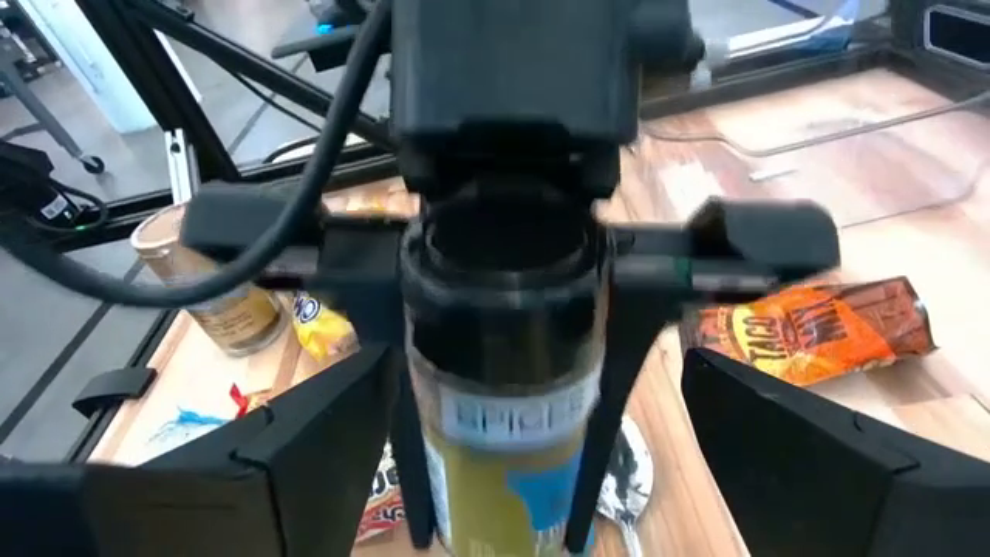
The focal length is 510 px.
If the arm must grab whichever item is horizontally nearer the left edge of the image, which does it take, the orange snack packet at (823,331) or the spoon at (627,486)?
the spoon
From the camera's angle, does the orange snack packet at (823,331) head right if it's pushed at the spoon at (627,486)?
no
